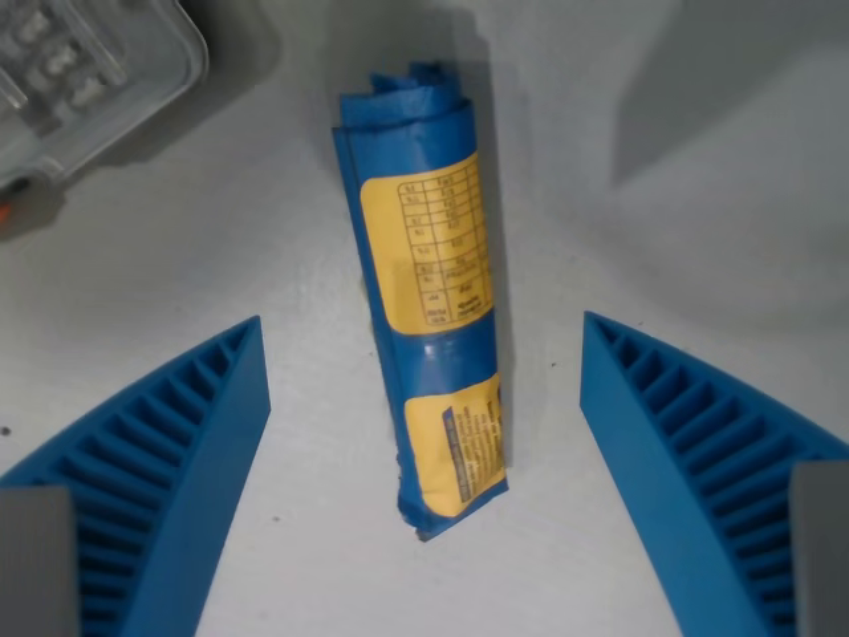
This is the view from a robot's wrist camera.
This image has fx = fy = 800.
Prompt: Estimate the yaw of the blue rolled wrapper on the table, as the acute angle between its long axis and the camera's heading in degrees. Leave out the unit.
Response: 5

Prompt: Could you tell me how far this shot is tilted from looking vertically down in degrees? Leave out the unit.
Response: 25

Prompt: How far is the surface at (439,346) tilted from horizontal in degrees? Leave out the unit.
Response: 3

